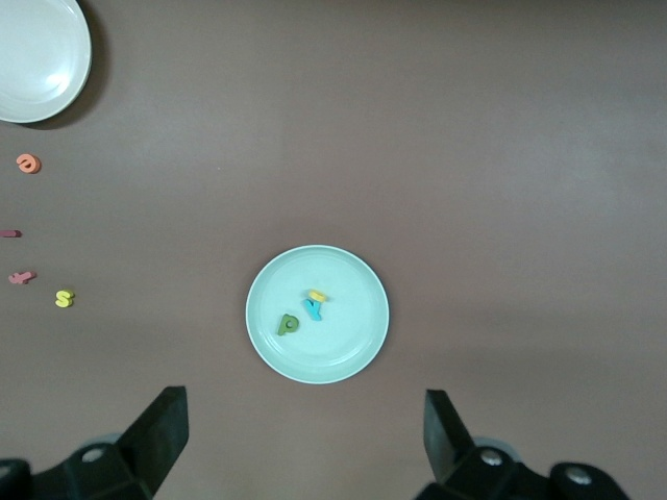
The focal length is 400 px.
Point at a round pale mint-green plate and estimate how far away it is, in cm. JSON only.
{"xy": [329, 349], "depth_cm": 58.5}
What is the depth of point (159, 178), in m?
0.563
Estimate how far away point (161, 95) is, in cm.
54.8
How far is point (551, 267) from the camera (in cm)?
56.7
